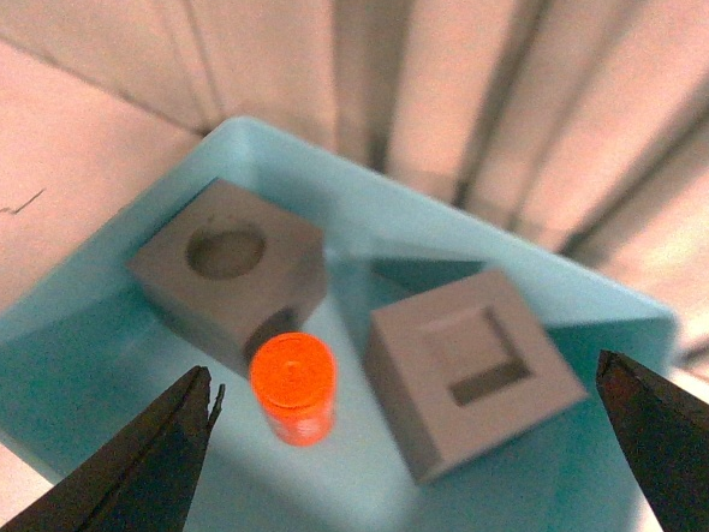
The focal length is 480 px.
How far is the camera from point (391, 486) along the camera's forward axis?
305mm

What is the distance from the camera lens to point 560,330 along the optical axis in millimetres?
325

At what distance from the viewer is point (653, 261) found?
0.971 ft

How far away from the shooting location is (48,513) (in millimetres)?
63

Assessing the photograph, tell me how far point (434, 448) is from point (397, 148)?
192mm

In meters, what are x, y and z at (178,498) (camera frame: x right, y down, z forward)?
(-0.031, 0.041, 0.084)

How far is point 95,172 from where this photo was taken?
0.440m

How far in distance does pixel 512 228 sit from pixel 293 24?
0.200 m

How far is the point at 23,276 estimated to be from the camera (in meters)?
0.377

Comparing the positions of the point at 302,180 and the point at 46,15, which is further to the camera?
the point at 46,15

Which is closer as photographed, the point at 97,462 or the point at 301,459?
the point at 97,462

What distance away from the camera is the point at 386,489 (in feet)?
0.997

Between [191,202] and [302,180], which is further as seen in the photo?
[302,180]

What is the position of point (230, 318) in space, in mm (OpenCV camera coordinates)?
(-72, 31, 276)

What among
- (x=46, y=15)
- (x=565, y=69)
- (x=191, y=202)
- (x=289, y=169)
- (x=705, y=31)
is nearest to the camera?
(x=705, y=31)

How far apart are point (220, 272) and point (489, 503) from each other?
0.225 m

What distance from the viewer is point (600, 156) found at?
25.9 centimetres

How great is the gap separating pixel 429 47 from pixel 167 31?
0.232 metres

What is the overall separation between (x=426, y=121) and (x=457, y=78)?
1.42 inches

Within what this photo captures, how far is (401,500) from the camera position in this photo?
0.301 meters

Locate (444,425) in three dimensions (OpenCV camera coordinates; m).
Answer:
(0.046, 0.082, 0.246)

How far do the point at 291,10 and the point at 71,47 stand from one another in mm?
307

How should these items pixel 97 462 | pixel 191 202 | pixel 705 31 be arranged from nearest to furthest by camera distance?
pixel 97 462, pixel 705 31, pixel 191 202
